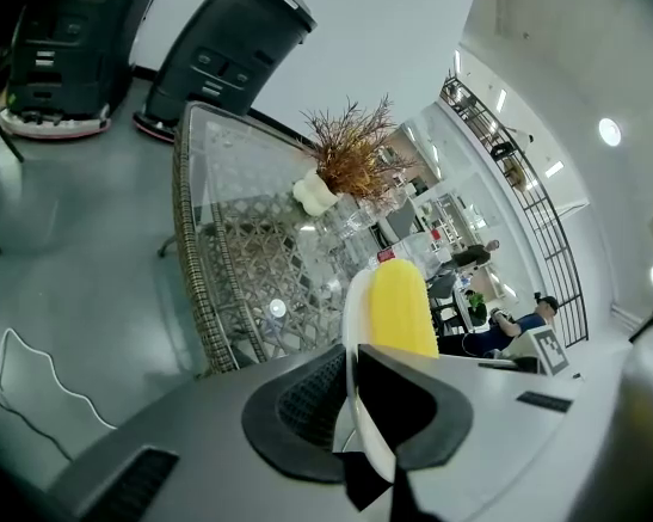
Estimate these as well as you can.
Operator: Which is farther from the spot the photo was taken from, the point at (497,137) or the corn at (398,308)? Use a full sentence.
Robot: Between the point at (497,137) and the corn at (398,308), the object deeper in the scene is the point at (497,137).
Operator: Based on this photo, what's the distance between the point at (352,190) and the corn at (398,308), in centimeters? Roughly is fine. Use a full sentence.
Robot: Measured in 3D, the distance from the point at (352,190) to the corn at (398,308) is 30 cm.
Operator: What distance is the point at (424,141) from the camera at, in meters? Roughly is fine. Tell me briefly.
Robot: The point at (424,141) is at a depth of 3.93 m.
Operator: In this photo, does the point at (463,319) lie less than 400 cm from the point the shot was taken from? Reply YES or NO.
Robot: YES
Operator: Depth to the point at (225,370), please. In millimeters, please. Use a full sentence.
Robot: The point at (225,370) has a depth from the camera of 172 mm.
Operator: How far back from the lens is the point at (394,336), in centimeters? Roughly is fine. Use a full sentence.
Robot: From where the picture was taken, the point at (394,336) is about 12 cm away.
